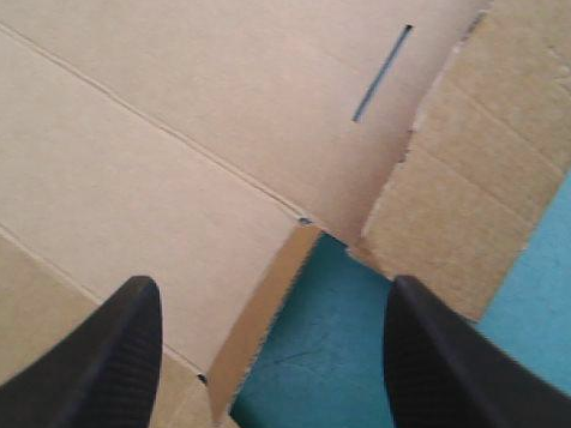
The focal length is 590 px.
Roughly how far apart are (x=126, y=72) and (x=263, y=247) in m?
0.13

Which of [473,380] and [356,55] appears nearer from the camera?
[473,380]

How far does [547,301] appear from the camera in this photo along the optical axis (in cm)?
30.7

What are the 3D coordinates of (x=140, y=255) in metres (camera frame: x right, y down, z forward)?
(-0.082, 0.024, 0.338)

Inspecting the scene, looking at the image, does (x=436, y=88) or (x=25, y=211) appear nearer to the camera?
(x=436, y=88)

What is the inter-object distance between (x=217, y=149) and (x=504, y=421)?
0.27 metres

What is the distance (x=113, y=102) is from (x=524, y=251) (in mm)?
240

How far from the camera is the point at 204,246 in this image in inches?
13.10

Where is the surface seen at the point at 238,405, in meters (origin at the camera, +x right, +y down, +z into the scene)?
(-0.026, 0.103, 0.330)

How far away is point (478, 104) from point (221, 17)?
6.20 inches

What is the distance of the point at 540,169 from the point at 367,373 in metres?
0.13

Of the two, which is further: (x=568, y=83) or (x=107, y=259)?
(x=107, y=259)

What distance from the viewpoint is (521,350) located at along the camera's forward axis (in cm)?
30.9

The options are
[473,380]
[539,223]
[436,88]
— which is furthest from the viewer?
[539,223]

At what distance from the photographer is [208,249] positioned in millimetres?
332

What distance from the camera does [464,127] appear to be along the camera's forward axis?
25.7 cm

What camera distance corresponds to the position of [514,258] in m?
0.30

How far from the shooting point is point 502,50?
250 mm

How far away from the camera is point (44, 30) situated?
0.35 metres

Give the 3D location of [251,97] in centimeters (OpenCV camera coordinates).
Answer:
(-1.9, -6.6, 33.1)

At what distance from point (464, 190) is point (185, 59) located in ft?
0.57

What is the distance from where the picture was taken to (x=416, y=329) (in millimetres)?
101

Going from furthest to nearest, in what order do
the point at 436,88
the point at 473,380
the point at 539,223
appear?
the point at 539,223 → the point at 436,88 → the point at 473,380
